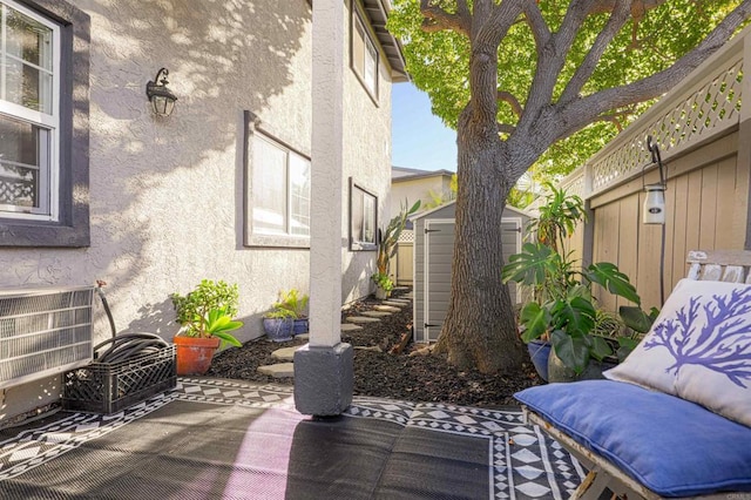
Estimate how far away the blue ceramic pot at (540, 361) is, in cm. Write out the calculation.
Edge pixels: (547, 341), (543, 380)
True size: about 28.5 cm
Apparent size = sqrt((547 - 543)^2 + (380 - 341)^2) = 39 px
Focal length: about 420 px
Depth = focal length * true size / apparent size = 420 * 28.5 / 39 = 306.9 cm
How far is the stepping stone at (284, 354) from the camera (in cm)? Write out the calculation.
Edge pixels: (271, 352), (299, 348)
True size: about 26.7 cm
Apparent size = sqrt((299 - 271)^2 + (352 - 348)^2) = 28 px
Depth = focal length * true size / apparent size = 420 * 26.7 / 28 = 400.5 cm
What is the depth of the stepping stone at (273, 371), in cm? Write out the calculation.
Edge pixels: (257, 371), (294, 369)
True size: about 29.9 cm
Apparent size = sqrt((294 - 257)^2 + (371 - 369)^2) = 37 px
Depth = focal length * true size / apparent size = 420 * 29.9 / 37 = 339.4 cm
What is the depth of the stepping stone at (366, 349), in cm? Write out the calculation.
Edge pixels: (353, 346), (382, 349)
True size: about 30.6 cm
Apparent size = sqrt((382 - 353)^2 + (349 - 346)^2) = 29 px
Depth = focal length * true size / apparent size = 420 * 30.6 / 29 = 443.2 cm
